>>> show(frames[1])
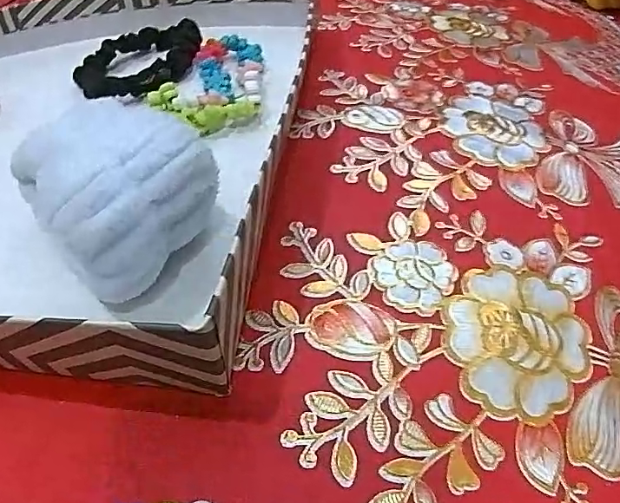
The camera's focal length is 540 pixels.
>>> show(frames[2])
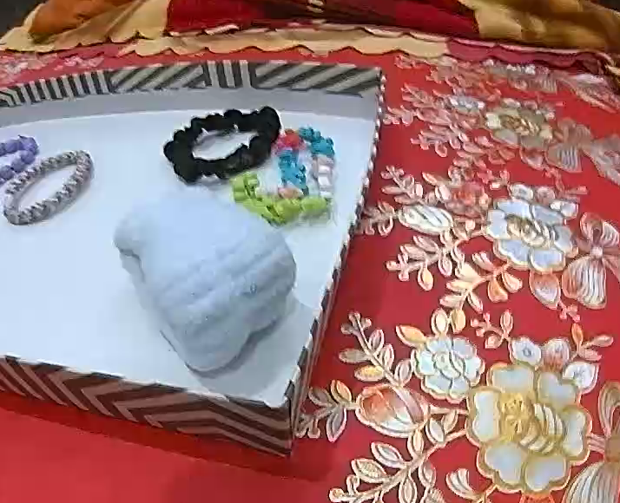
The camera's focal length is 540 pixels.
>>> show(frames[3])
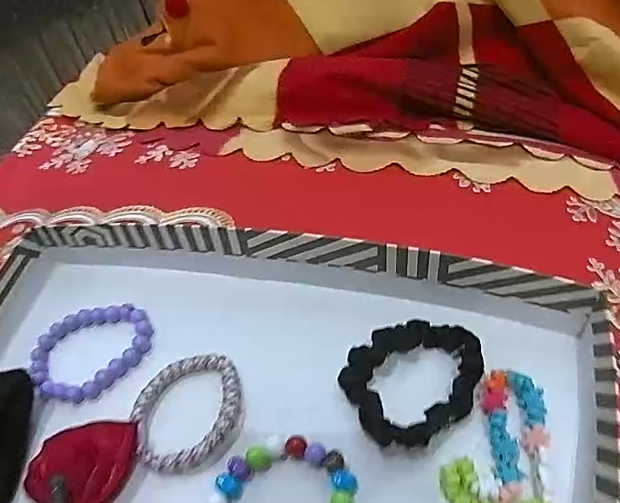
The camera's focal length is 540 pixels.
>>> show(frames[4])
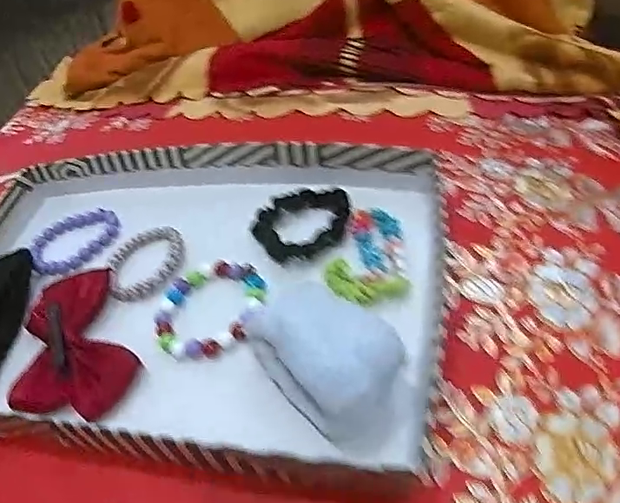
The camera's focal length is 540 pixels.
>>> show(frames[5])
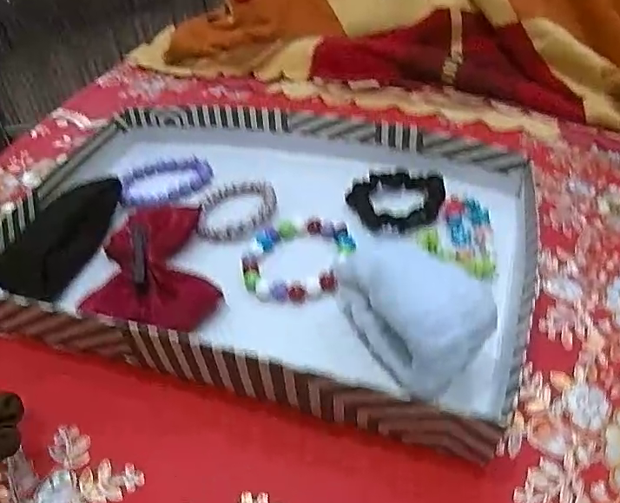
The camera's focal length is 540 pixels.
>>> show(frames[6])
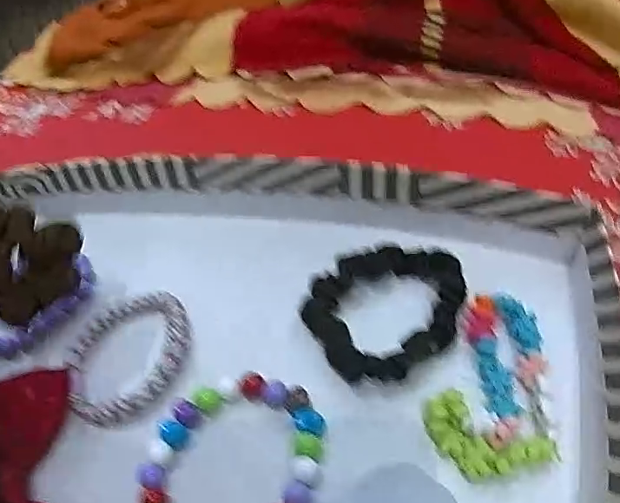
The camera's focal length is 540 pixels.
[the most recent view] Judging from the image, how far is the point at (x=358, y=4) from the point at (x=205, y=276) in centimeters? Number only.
27.0

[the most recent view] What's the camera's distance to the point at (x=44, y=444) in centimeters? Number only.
17.6

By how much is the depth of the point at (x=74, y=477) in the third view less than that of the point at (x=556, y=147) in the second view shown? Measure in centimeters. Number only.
11.0

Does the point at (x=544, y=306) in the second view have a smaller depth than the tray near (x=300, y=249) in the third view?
yep

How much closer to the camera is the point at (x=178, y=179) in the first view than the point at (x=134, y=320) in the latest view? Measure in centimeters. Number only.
8.2

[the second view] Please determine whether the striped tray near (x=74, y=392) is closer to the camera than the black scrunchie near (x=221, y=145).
yep

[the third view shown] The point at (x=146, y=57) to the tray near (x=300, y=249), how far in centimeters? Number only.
33.5

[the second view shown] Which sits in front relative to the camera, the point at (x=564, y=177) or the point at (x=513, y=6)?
point at (x=564, y=177)

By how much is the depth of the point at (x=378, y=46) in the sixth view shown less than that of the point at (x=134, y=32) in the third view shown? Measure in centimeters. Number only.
35.3

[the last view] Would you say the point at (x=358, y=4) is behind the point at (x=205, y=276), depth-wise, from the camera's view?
yep

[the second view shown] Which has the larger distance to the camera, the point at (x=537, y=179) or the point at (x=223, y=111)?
point at (x=223, y=111)

